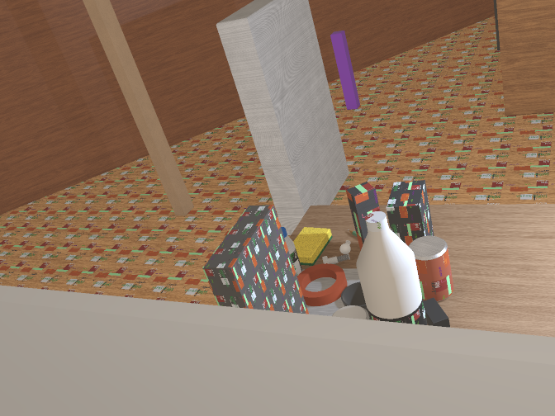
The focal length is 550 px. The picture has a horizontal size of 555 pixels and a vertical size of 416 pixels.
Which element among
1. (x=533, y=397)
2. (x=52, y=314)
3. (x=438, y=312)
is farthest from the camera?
(x=438, y=312)

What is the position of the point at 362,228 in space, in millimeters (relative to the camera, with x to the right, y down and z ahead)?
(171, 40, 1101)

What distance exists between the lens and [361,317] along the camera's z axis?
2.943 feet

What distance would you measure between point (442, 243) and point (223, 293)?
0.423m

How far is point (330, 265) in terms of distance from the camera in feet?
3.954

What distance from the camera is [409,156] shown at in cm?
288.5

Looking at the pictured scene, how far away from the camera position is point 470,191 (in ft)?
8.013

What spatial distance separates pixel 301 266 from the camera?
1274mm

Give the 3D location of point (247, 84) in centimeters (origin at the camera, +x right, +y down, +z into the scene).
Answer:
(-11.7, -48.5, 217.8)

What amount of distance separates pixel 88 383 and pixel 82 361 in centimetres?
3.4

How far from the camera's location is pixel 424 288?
3.412 feet

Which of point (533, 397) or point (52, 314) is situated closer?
point (533, 397)

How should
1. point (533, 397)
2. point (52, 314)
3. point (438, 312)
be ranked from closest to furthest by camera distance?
point (533, 397) → point (52, 314) → point (438, 312)

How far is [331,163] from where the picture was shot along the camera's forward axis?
2.692 meters

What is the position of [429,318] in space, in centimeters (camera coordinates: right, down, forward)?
(27.3, 19.7, 98.0)

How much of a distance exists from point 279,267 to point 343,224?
1.384 feet

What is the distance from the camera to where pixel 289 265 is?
3.381 feet

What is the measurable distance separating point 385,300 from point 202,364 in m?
0.443

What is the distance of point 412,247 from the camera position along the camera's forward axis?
3.404 ft

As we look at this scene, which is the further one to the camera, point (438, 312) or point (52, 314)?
point (438, 312)

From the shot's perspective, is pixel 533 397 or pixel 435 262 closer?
pixel 533 397

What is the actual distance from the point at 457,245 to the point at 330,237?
11.85 inches

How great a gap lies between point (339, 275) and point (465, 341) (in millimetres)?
853
